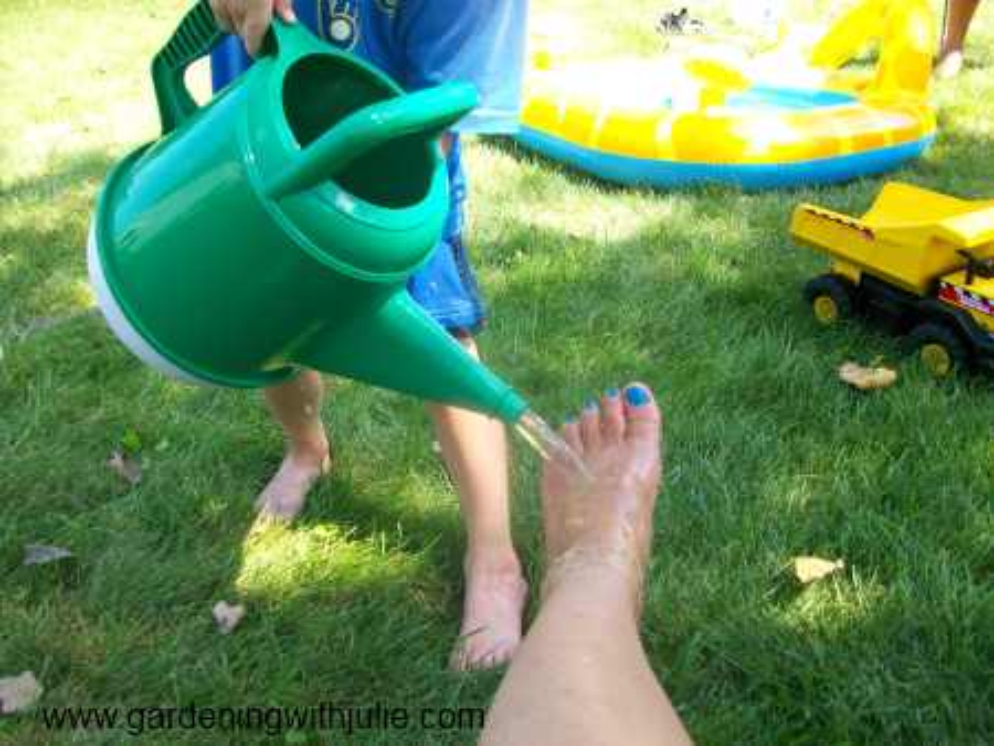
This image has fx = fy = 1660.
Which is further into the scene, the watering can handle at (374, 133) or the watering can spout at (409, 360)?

watering can spout

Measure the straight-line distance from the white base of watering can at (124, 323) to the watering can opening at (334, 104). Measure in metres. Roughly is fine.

0.3

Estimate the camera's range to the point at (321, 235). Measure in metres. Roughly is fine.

1.3

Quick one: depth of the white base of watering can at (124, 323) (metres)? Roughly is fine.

1.4

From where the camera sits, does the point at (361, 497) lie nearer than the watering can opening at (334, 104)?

No

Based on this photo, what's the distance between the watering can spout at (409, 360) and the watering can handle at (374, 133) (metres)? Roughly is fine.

0.3

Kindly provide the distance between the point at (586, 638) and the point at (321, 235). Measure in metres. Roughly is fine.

0.4

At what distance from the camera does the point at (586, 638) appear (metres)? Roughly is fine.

1.5

